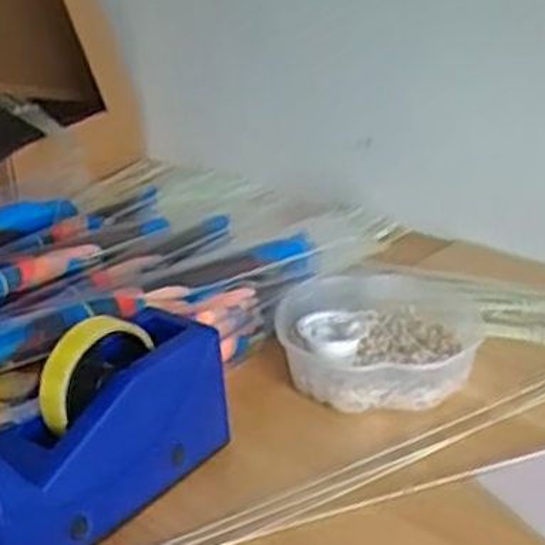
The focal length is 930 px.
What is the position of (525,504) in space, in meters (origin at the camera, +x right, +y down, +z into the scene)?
(0.159, 0.147, 0.597)

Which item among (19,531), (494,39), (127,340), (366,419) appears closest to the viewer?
(19,531)

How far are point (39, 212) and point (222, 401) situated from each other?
0.462 meters

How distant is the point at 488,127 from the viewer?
5.683 ft

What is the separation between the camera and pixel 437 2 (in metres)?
1.545

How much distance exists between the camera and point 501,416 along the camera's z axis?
0.685 meters

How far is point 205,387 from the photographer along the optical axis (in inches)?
22.92

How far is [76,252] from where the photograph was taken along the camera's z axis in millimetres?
808

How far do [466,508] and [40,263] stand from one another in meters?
0.405

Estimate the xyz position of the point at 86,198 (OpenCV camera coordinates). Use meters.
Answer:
(-0.227, -0.090, 1.127)

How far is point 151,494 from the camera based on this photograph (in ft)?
1.913

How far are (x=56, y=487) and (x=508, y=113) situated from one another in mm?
1396

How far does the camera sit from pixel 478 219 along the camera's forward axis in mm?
1839

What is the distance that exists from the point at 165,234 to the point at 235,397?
0.207 m

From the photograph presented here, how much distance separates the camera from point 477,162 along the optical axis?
1787 millimetres

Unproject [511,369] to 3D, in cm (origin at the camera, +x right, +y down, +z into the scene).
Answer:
(18.5, 7.6, 74.1)

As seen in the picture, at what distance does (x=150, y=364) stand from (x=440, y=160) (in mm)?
1283

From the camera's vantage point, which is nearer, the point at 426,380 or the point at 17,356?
the point at 17,356

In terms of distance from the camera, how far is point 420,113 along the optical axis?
5.471 feet

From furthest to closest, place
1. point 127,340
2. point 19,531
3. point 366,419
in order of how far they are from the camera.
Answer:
1. point 366,419
2. point 127,340
3. point 19,531

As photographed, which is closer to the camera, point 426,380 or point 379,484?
point 379,484

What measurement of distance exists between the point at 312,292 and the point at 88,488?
313 millimetres

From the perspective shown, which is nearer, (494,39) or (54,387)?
(54,387)
